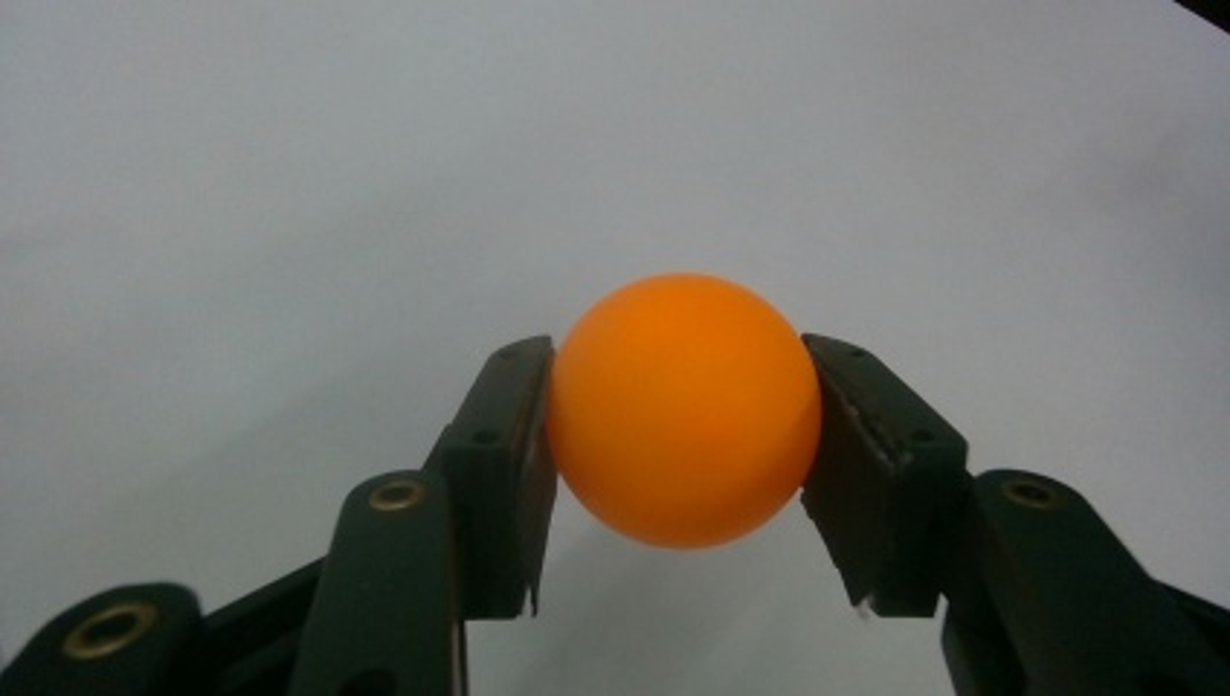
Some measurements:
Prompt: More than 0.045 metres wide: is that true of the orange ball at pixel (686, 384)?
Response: Nope.

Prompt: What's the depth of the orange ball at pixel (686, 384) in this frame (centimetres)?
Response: 6.9 centimetres.

